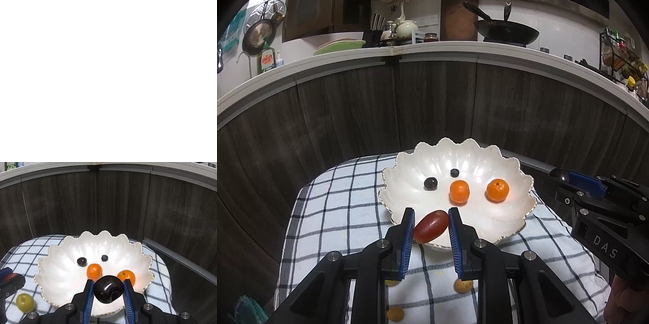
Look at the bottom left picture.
Check whether the width of the dark plum at pixel column 108, row 289 is under 0.05 meters. Return a boolean.
=> true
Let me know the depth of the dark plum at pixel column 108, row 289. Answer in metres. Number only.
=> 0.105
